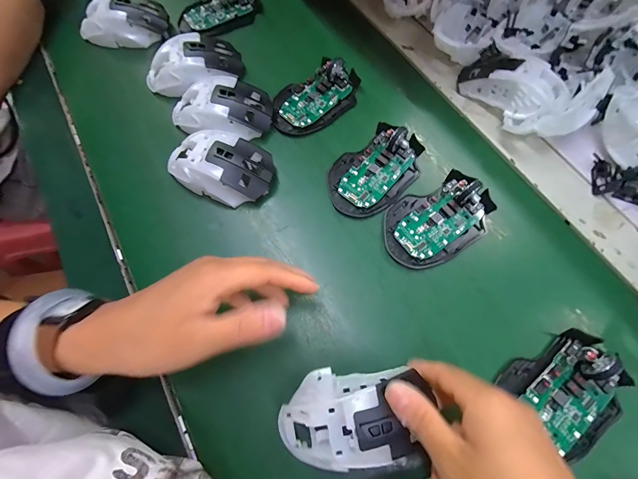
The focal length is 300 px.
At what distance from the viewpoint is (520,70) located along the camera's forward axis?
0.309 m

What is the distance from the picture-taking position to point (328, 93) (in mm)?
348

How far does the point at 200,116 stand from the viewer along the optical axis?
0.316 metres

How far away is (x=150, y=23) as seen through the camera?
1.235ft

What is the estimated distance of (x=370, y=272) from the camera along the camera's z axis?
280 mm

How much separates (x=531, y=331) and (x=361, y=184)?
20.4 cm

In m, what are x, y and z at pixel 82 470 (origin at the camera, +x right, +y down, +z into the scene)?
(-0.128, 0.125, 0.162)

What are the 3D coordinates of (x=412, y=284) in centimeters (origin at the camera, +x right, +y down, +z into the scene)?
(8.6, 4.1, 27.6)

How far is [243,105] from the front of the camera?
317mm

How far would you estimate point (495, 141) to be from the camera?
333 millimetres

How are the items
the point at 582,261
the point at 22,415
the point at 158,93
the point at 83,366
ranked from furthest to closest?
the point at 158,93, the point at 582,261, the point at 22,415, the point at 83,366

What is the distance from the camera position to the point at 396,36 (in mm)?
390

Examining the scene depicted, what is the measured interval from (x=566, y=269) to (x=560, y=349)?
84 millimetres

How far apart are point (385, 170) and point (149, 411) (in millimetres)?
317

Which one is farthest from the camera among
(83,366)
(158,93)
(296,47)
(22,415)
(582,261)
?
(296,47)

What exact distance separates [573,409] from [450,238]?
0.160 metres

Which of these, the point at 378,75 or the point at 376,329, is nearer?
the point at 376,329

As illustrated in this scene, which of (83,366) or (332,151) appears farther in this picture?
(332,151)

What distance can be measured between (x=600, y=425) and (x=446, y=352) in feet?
0.409

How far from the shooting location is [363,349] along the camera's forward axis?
0.847ft

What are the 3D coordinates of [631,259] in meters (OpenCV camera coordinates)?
(0.295, 0.019, 0.284)

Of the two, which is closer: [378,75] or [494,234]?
[494,234]

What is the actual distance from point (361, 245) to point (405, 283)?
53 mm
